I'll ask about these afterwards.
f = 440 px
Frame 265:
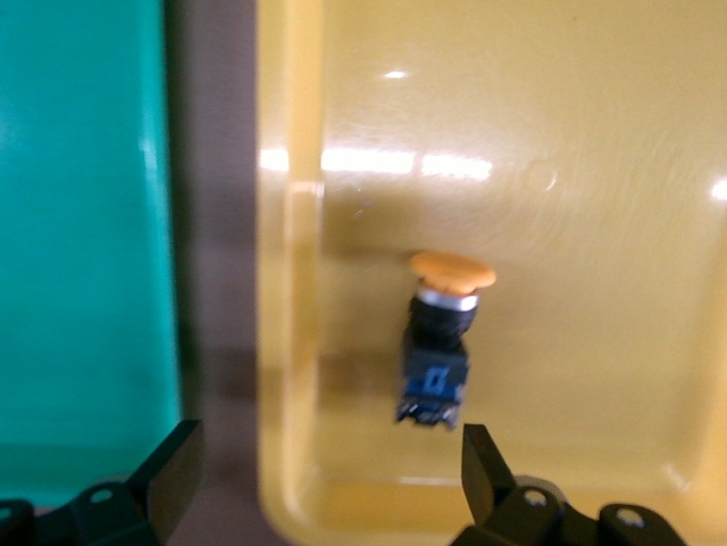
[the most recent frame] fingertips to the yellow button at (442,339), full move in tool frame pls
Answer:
0.046m to the right, 0.026m up and 0.041m forward
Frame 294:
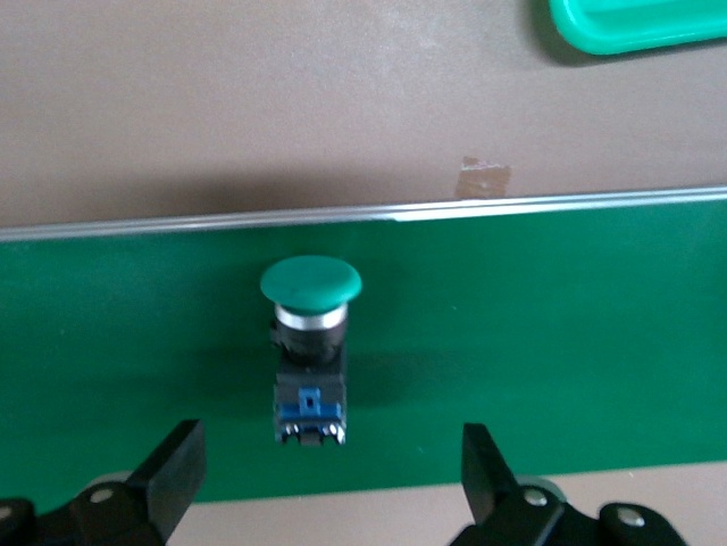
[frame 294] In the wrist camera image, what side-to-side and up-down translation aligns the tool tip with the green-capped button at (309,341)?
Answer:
0.012m to the left and 0.030m up
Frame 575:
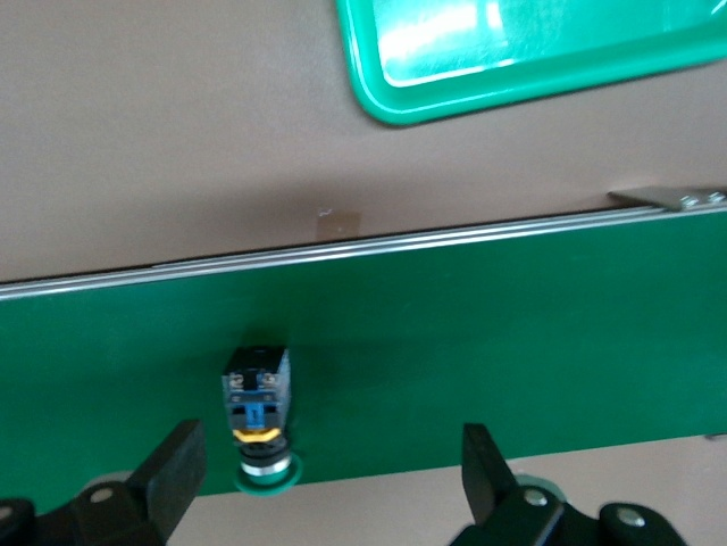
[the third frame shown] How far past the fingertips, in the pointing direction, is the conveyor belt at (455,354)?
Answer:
0.093m
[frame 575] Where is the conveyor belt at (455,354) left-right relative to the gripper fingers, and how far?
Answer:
0.063m to the right
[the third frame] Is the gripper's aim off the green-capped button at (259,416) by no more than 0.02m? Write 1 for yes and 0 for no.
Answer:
0
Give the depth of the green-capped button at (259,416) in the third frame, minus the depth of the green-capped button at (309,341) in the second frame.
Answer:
0.049m
